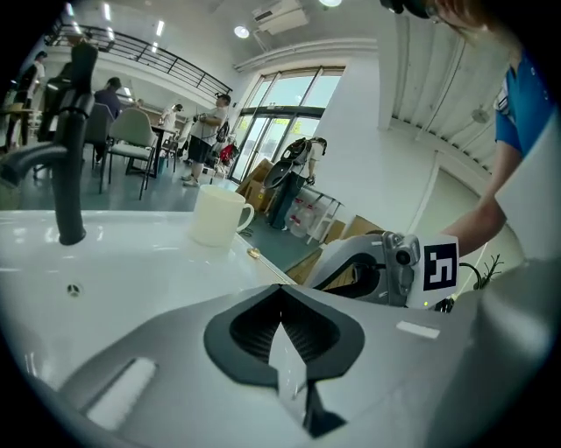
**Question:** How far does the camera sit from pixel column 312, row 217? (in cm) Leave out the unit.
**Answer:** 197.9

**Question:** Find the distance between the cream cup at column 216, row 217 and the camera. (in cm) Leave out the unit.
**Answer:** 20.2

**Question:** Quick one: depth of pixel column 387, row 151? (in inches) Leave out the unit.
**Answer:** 66.8

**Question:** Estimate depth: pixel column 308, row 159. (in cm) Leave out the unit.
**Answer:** 161.2

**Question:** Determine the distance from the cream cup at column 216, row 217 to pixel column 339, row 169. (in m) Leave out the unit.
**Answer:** 2.496

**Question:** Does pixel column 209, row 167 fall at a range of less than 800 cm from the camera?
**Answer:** yes

